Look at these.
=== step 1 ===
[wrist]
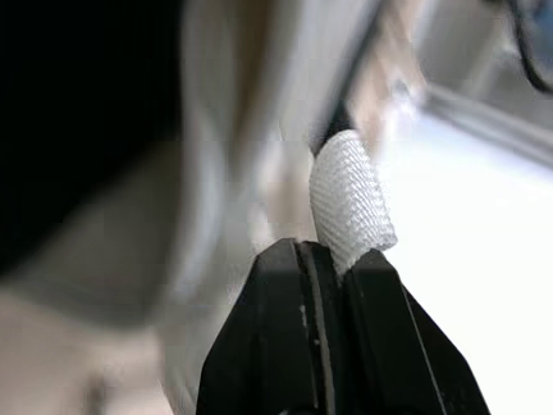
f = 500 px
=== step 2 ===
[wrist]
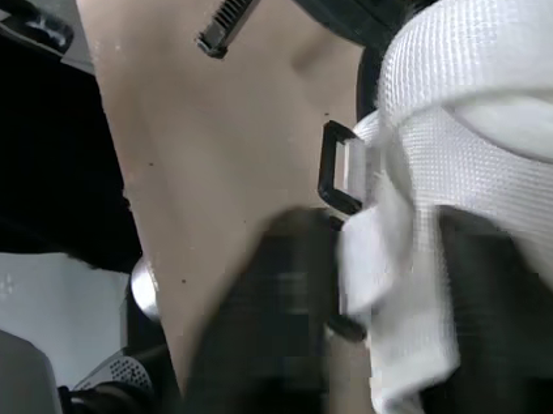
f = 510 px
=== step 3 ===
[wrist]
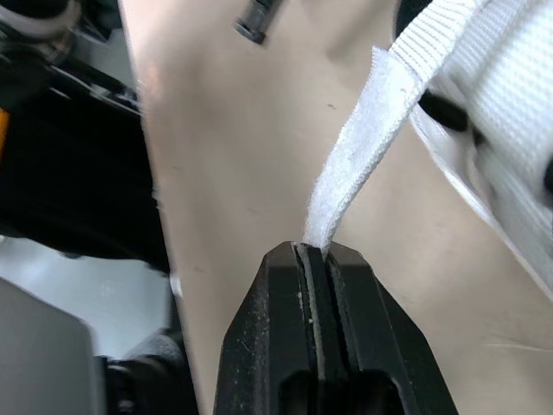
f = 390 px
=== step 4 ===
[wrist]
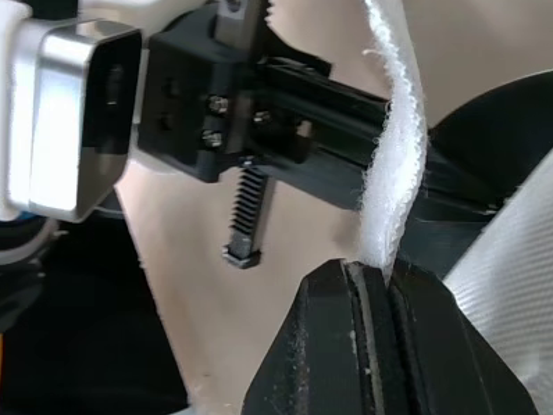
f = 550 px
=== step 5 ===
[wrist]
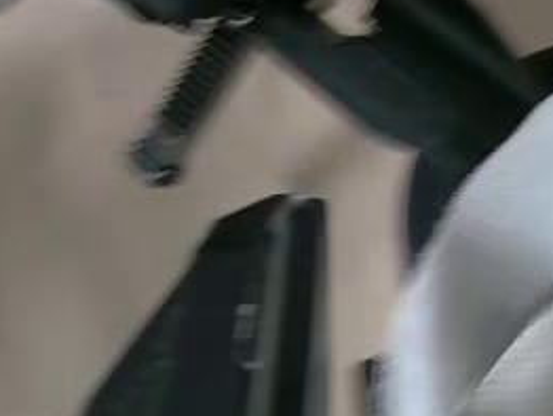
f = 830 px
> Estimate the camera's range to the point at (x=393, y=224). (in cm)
19.4
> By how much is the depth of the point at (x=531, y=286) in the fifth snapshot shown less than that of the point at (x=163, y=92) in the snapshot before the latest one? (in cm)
7.3
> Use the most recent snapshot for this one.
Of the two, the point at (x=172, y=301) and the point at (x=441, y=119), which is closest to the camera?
point at (x=172, y=301)
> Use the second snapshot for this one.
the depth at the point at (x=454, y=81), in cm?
10.3
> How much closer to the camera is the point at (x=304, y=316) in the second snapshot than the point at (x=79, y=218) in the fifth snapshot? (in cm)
19.4
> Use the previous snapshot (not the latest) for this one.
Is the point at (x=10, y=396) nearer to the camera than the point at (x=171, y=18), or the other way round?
point at (x=171, y=18)
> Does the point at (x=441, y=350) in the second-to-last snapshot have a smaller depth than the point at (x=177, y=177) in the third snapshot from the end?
Yes.
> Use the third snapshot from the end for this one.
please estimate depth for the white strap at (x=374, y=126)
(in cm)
7.8
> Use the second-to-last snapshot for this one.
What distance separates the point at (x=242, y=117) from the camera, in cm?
15.7
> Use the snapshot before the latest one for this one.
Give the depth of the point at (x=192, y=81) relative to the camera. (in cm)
15.0
